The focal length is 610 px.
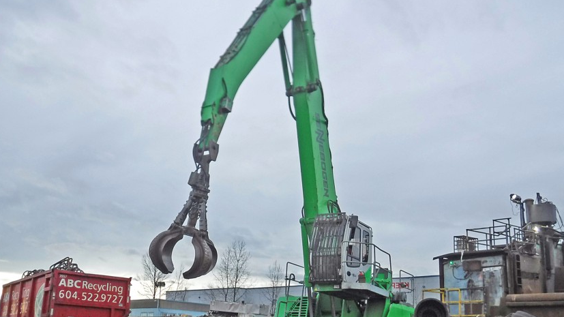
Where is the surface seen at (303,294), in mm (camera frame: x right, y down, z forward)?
(524, 3271, 14654)

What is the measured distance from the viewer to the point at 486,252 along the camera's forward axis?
2069cm

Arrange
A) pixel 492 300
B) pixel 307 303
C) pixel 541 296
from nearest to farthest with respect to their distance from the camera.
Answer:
pixel 541 296 → pixel 307 303 → pixel 492 300

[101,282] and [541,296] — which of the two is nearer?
[541,296]

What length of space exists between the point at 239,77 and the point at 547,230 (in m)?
14.8

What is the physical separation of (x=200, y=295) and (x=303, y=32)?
59.4 metres

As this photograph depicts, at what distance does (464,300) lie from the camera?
20842 millimetres

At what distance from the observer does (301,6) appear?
16.8 meters

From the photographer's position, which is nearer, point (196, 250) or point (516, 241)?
point (196, 250)

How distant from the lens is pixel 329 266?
1316 cm

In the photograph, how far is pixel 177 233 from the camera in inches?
480

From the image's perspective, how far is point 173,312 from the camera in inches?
1982

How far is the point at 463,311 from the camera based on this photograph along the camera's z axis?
20.7m

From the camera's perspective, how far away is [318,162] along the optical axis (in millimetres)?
15209

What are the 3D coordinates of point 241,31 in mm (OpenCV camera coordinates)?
(-991, -3131, 15194)

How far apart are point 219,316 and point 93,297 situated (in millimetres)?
10310

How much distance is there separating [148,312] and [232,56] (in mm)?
38300

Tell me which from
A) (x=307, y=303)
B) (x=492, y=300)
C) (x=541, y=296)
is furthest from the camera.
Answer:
(x=492, y=300)

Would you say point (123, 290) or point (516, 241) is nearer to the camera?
point (123, 290)

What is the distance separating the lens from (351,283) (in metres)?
12.8

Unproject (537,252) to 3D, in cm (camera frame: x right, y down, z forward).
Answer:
(923, 339, 2185)

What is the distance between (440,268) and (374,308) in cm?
905

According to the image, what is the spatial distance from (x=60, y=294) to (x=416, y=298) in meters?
48.3
